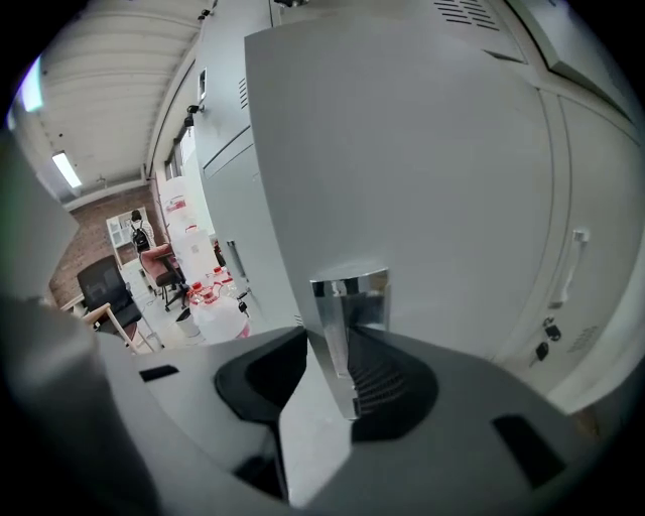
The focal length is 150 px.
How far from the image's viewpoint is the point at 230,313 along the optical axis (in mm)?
725

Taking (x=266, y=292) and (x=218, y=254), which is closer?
(x=266, y=292)

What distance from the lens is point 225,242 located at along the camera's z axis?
0.318 m

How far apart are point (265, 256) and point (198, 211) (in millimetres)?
1387

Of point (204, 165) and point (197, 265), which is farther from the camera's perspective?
point (197, 265)

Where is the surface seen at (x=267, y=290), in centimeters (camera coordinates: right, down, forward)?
(-12.5, 7.8, 30.8)

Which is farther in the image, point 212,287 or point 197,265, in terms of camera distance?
point 197,265

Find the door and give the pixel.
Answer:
(403, 152)

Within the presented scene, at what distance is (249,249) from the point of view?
28.0cm

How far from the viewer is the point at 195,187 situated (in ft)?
5.428

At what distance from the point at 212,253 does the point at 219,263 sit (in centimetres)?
12.4

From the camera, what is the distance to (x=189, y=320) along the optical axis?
1113mm

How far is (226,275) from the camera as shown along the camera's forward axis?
3.368ft

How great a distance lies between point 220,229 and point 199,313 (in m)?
0.691

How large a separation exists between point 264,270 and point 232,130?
0.259m

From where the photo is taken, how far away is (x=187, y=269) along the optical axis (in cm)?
101.8

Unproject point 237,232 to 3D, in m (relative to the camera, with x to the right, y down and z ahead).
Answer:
(-0.177, -0.044, 0.278)

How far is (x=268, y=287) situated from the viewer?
0.991 ft
